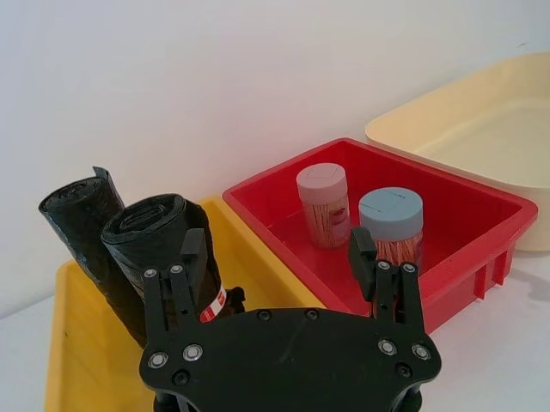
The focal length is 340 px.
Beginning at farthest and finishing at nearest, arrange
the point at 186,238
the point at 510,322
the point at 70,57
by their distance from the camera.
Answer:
the point at 70,57 > the point at 510,322 > the point at 186,238

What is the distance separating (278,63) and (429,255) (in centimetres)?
29.0

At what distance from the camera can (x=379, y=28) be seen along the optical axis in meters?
0.475

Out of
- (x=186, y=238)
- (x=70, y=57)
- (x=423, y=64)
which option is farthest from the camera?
(x=423, y=64)

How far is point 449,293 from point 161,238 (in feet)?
0.672

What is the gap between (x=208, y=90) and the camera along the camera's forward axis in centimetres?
39.9

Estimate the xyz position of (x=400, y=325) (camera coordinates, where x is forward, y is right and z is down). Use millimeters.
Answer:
(117, 43, 43)

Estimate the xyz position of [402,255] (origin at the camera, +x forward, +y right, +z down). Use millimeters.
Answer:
(272, 102, 44)

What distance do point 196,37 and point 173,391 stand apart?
0.370 meters

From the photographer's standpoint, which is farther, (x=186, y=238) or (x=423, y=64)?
(x=423, y=64)

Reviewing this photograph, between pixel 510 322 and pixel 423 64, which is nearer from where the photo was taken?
pixel 510 322

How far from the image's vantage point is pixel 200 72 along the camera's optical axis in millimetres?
388

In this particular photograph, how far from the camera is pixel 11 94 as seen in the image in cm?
31.0

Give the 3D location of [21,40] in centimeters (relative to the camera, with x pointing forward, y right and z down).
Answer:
(30.3, -23.0, -14.5)

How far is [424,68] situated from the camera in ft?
1.769

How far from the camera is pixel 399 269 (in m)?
0.150

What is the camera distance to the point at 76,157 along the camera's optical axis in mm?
354

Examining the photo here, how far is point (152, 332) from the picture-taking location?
124mm

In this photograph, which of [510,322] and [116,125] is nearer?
[510,322]

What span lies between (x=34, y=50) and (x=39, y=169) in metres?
0.113

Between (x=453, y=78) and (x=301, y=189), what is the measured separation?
421mm

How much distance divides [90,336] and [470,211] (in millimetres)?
360

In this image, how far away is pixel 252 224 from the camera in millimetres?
321
